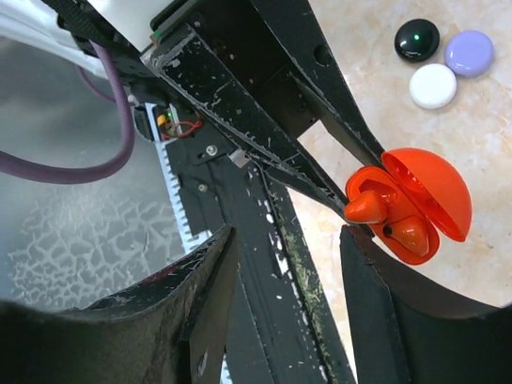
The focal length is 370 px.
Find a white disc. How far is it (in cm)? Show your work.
Pixel: (433, 84)
Edge pixels: (410, 86), (456, 86)
Size in pixels = 456 − 410 = 46 px
True size ≈ 4.7 cm
Distance = focal length × true size ÷ size in pixels = 370 × 4.7 ÷ 46 = 37.8 cm
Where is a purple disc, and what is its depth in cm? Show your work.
Pixel: (468, 52)
Edge pixels: (444, 53), (493, 53)
Size in pixels = 493 − 444 = 49 px
True size ≈ 4.9 cm
Distance = focal length × true size ÷ size in pixels = 370 × 4.9 ÷ 49 = 37.0 cm
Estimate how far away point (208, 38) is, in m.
0.152
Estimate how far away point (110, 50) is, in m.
0.259
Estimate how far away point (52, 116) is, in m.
0.566
